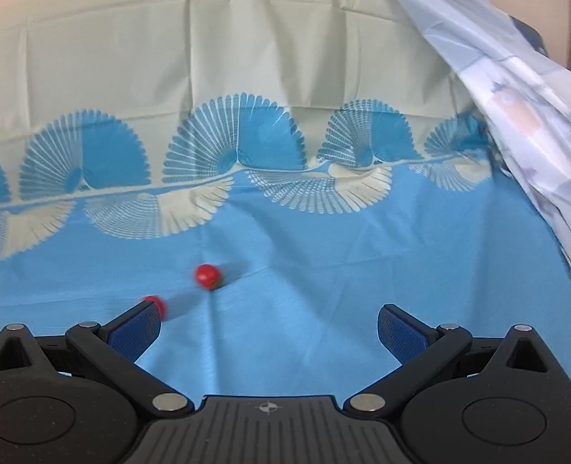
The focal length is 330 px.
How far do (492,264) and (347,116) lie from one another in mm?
392

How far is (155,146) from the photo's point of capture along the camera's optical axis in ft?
1.784

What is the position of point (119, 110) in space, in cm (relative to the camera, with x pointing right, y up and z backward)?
(-28.6, 21.2, -50.4)

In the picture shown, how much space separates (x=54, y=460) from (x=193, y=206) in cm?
48.3

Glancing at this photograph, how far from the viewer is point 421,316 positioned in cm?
33.5

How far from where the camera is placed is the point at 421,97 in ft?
2.186

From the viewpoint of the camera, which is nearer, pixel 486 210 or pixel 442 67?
pixel 486 210

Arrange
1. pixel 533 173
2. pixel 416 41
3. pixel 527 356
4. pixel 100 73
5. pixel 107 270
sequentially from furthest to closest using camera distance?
pixel 416 41 > pixel 533 173 > pixel 100 73 > pixel 107 270 > pixel 527 356

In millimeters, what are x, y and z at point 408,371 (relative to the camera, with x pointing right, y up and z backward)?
(29, -32, -69)

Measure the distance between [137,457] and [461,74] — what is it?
75.1cm

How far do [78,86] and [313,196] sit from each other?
1.489 ft

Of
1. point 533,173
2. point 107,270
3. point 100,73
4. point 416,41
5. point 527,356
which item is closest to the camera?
point 527,356

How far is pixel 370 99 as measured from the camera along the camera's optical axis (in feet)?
2.091

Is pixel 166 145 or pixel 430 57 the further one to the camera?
pixel 430 57

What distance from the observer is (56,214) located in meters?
0.483

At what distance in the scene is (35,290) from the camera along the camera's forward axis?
34.6cm

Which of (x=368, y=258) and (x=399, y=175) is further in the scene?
(x=399, y=175)

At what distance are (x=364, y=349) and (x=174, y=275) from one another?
233mm

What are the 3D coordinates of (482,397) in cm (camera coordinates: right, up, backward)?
(4.0, -3.4, -5.4)

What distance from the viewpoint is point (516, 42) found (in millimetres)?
545

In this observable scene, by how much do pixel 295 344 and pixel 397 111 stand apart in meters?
0.559

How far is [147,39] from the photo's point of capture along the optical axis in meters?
0.473

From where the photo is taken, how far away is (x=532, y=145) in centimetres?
49.8
